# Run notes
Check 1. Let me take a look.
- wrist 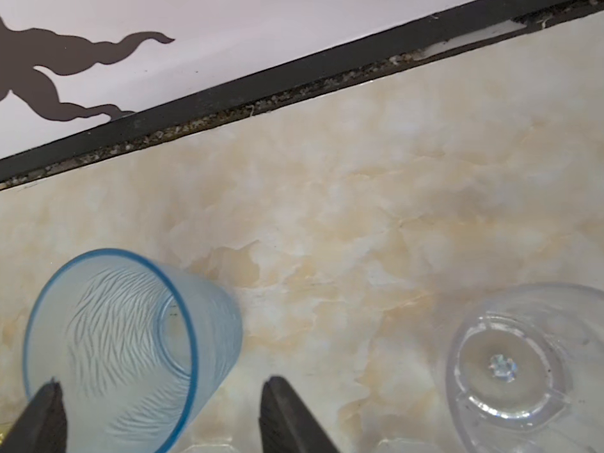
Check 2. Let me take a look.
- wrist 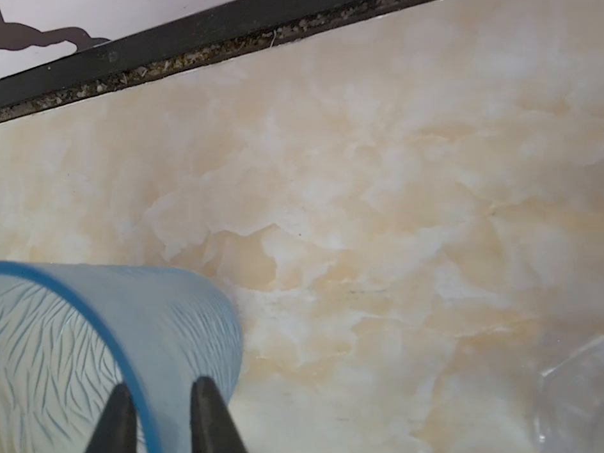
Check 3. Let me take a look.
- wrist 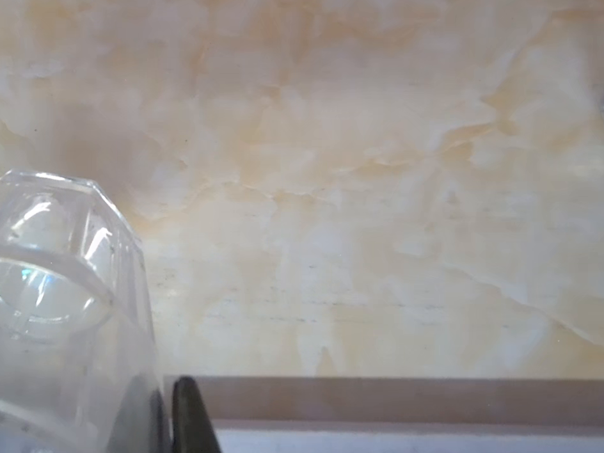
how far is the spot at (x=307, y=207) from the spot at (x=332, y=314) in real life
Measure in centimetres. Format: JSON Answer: {"value_cm": 4.5}
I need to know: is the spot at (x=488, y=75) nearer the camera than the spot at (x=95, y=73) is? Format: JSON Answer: {"value": false}
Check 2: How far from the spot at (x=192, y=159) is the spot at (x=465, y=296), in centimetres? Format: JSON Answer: {"value_cm": 13.6}
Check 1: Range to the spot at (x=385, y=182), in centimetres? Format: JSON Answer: {"value_cm": 31.7}
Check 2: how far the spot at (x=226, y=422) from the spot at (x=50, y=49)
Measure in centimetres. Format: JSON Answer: {"value_cm": 25.6}
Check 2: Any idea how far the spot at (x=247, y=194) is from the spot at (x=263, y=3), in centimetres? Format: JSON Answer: {"value_cm": 10.9}
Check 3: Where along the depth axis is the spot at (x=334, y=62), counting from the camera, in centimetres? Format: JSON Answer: {"value_cm": 19.5}
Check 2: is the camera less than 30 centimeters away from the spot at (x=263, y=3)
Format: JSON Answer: {"value": true}
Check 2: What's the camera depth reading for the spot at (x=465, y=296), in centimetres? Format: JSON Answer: {"value_cm": 22.1}
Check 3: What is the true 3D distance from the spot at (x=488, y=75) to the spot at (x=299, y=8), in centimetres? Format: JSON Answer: {"value_cm": 8.3}
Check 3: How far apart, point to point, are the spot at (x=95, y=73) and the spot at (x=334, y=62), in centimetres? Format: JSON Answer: {"value_cm": 10.7}
